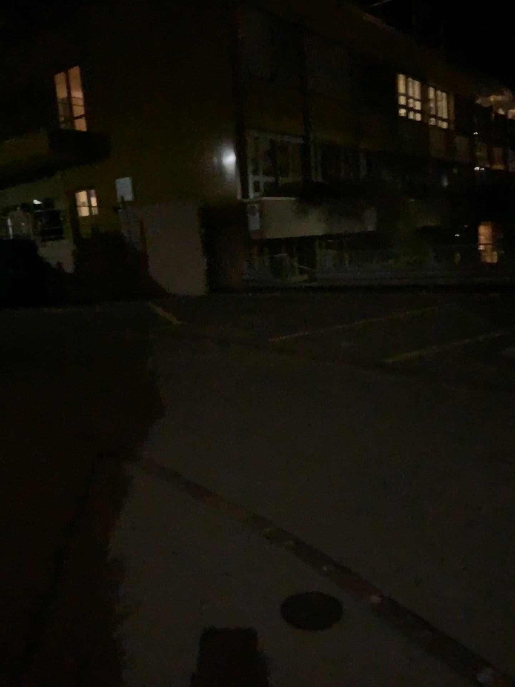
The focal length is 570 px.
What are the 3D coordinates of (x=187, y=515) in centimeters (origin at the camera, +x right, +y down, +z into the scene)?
(-40, 106, 338)

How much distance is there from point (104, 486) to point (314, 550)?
163 centimetres

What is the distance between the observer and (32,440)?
4.82m

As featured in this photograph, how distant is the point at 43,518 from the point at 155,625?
1361mm

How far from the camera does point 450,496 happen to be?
11.3 ft

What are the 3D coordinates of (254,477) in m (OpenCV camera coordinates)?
(-0.01, 0.96, 3.88)

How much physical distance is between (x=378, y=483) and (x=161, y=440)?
1.90m

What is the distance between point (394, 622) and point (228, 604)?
706 millimetres

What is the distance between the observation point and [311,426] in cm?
484

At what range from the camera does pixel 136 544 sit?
3.06 m

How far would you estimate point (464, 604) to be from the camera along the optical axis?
7.99 feet

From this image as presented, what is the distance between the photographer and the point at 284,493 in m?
3.60

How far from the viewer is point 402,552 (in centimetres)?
284

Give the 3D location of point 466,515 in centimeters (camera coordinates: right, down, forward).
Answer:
(117, 100, 319)

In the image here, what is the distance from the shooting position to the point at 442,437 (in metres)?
4.42

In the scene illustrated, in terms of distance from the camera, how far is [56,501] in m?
3.65
